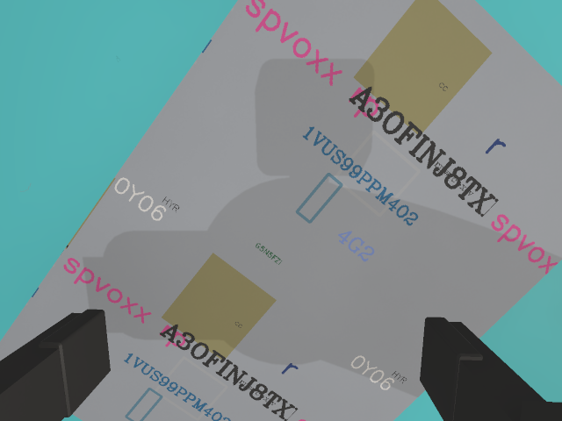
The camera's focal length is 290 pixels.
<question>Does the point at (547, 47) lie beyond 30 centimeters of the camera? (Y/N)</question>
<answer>N</answer>
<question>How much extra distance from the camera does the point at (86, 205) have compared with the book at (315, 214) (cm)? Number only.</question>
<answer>2.5</answer>
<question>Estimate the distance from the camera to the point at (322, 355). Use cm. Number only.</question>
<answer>12.8</answer>
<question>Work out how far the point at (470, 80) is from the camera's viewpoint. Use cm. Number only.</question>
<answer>10.7</answer>
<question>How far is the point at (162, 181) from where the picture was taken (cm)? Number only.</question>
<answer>11.4</answer>
